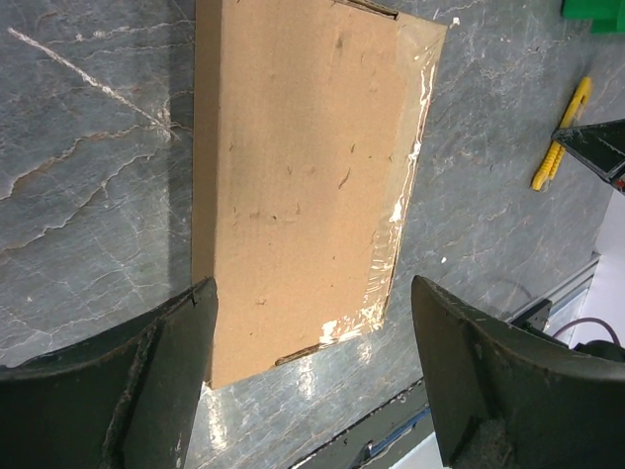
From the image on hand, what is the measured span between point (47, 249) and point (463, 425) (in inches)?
6.79

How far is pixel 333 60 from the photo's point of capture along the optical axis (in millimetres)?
179

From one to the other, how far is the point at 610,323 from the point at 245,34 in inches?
34.52

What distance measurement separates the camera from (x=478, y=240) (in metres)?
0.399

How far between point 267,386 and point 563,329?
27.05 inches

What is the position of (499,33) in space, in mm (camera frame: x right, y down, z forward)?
(148, -159, 301)

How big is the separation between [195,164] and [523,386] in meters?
0.162

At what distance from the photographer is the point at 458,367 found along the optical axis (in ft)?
0.321

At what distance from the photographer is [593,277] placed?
0.737 m

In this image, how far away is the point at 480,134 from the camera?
13.12 inches

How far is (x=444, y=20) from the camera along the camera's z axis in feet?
0.855

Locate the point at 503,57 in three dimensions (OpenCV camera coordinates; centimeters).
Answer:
(15.8, -14.6, 31.6)

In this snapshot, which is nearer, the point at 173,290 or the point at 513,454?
the point at 513,454

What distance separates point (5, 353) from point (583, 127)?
1.645 feet

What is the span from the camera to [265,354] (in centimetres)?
22.1

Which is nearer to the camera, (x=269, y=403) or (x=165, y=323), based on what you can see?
(x=165, y=323)

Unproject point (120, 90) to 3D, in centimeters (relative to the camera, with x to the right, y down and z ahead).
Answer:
(-8.0, -6.0, 16.2)

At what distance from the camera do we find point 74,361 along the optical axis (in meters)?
0.073

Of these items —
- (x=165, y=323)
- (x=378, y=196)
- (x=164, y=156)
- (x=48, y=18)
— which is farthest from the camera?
(x=378, y=196)

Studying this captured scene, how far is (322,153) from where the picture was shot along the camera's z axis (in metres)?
0.196

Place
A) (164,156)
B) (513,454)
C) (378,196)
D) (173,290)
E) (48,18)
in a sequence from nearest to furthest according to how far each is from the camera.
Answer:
1. (513,454)
2. (48,18)
3. (164,156)
4. (173,290)
5. (378,196)

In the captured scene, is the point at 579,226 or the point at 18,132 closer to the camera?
the point at 18,132

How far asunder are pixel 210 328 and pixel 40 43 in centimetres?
12.1
